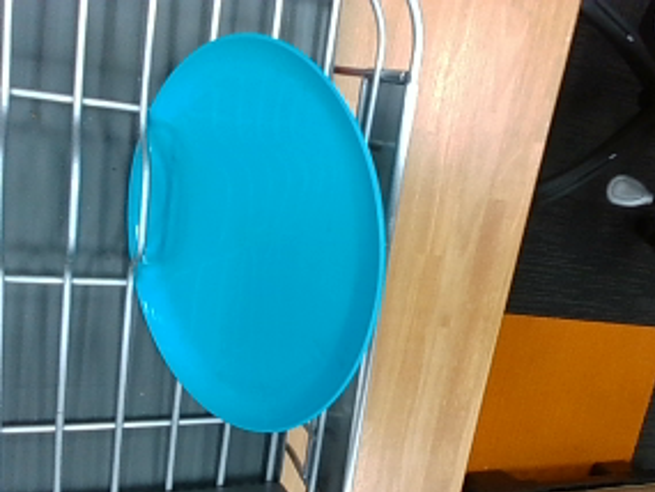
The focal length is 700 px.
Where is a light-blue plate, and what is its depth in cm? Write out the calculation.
Position in the image: (258, 277)
Edge pixels: (247, 427), (279, 42)
Size in pixels = √((279 − 247)² + (427 − 42)²) = 386 px
Physical size ≈ 17.1 cm
Depth = focal length × physical size / size in pixels = 700 × 17.1 / 386 = 31.0 cm
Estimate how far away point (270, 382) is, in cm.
32.3
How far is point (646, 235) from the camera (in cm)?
149.5
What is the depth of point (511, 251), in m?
0.527
